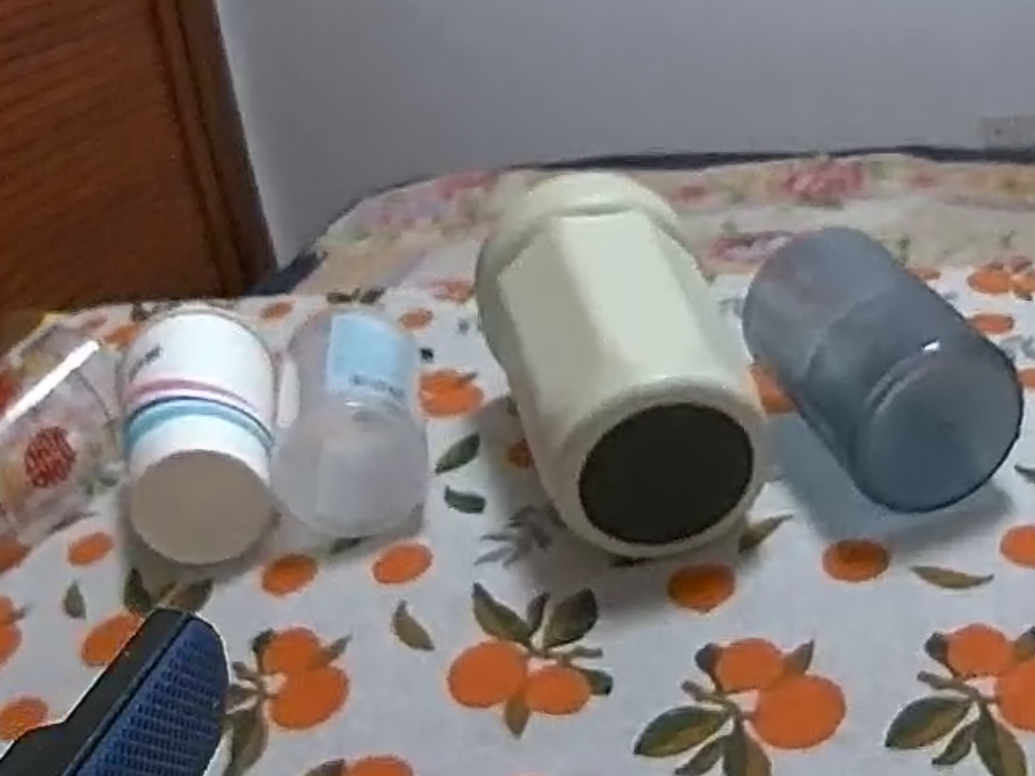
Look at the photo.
Input: Width of the blue translucent cup please.
Output: Looks like 6.1 cm.
Input: How much distance lies between the blue translucent cup near (880,363) and the big cream mug near (618,363), point to point?
Output: roughly 8.1 cm
Input: Camera distance of the blue translucent cup?
Output: The blue translucent cup sits about 30.5 cm away.
